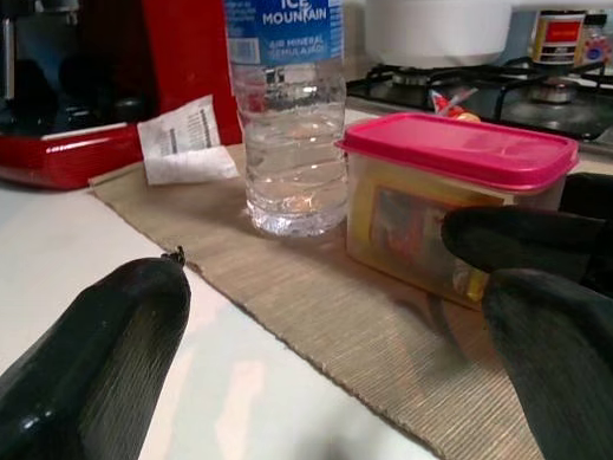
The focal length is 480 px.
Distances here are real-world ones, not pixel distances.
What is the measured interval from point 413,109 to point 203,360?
17.34 inches

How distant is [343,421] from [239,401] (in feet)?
0.124

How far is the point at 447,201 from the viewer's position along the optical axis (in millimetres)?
199

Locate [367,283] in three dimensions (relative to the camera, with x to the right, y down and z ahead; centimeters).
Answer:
(3.0, 2.6, 23.6)

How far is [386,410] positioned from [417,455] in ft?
0.061

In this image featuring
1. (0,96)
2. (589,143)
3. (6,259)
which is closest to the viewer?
(6,259)

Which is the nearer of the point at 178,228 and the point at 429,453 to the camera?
the point at 429,453

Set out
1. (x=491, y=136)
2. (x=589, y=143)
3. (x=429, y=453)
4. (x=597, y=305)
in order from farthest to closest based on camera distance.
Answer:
(x=589, y=143) → (x=491, y=136) → (x=429, y=453) → (x=597, y=305)

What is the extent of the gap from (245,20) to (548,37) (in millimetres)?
639

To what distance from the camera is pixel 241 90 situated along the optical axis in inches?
10.00

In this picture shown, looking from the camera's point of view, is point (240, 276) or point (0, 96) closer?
point (240, 276)

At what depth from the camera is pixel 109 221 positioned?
31.8 centimetres

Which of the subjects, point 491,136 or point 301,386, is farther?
point 491,136

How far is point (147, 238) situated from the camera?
0.295m

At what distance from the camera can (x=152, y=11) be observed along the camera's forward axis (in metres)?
0.370

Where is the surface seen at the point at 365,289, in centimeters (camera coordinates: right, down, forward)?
(2.9, 2.9, 23.1)

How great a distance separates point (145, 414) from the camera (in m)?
0.082

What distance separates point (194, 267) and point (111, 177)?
6.18 inches

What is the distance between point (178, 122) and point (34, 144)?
0.359ft

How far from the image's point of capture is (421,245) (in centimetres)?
21.6

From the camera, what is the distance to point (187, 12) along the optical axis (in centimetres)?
38.2

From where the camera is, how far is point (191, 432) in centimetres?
15.8

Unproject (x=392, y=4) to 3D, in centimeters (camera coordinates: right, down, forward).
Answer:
(10.4, -27.2, 58.0)
